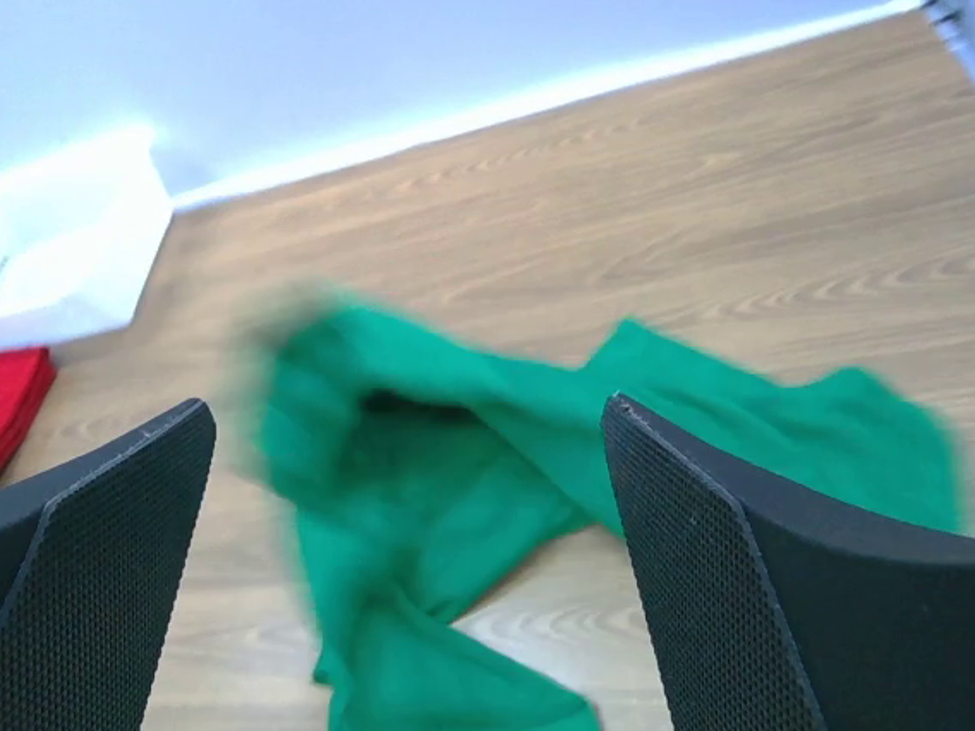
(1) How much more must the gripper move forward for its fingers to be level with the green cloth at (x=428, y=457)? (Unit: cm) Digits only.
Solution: 17.4
